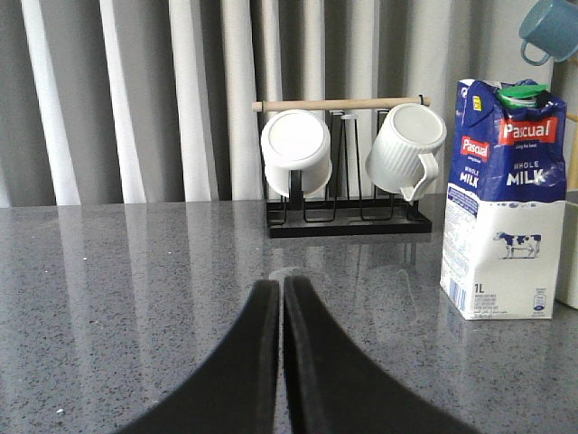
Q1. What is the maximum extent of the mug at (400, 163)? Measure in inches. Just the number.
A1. 4.6

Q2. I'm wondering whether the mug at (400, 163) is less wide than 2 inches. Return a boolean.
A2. False

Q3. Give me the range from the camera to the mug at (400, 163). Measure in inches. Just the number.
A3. 21.6

